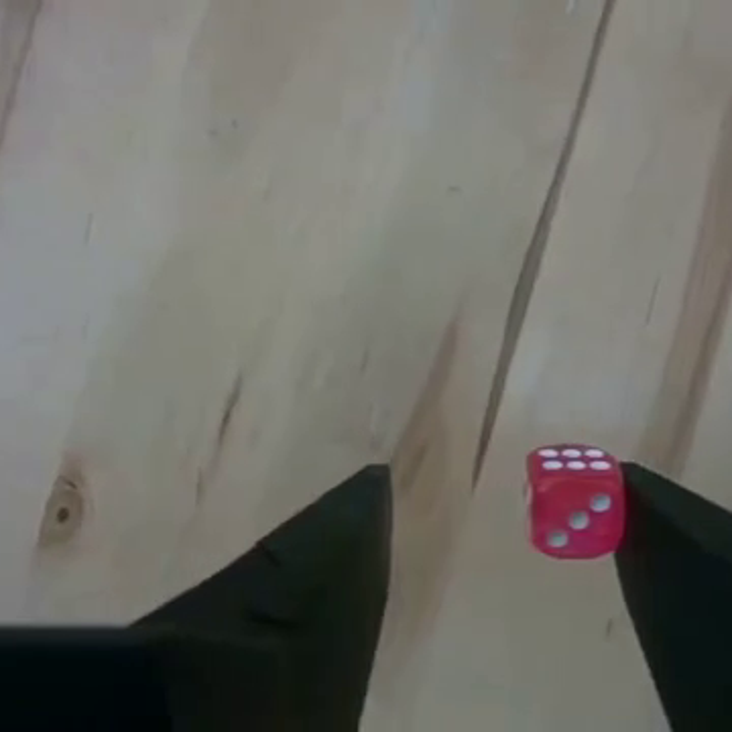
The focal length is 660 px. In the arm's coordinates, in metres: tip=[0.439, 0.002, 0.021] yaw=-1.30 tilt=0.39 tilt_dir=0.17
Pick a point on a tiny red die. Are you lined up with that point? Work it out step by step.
Tiny red die: pixel (576, 478)
Spot straight below the gripper: (505, 487)
Error right in the image ≈ 0.009 m
Error up in the image ≈ 0.003 m
Image right, in the arm's axes = (cos(yaw), sin(yaw)) = (cos(-1.30), sin(-1.30)) = (0.267, -0.964)
Image up, in the arm's axes = (-sin(yaw), cos(yaw)) = (0.964, 0.267)
Move = error right × image right + error up × image up = 0.009 × (0.267, -0.964) + 0.003 × (0.964, 0.267) = (0.005, -0.008) m
Target = tip + move = (0.439, 0.002) + (0.005, -0.008) = (0.444, -0.006) m
Distance to move = √(0.005² + (-0.008)²) = 0.009 m
Lined up (within 0.02 m)? 0.009 < 0.02, so yes
